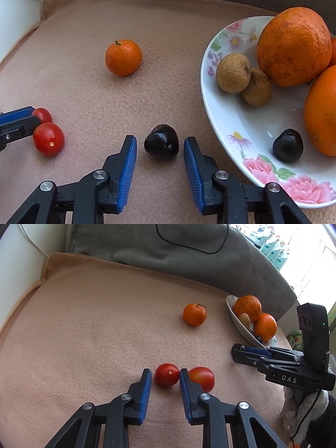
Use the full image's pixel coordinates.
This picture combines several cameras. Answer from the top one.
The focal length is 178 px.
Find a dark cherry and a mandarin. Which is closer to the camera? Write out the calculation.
Dark cherry: pixel (161, 142), depth ≈ 11.3 cm
Mandarin: pixel (124, 57), depth ≈ 15.9 cm
Comparison: 11.3 < 15.9
Answer: dark cherry
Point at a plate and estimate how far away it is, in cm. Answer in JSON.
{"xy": [217, 98], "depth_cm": 11.3}
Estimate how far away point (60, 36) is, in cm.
25.8
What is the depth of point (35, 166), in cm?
13.4
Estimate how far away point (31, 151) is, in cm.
14.4
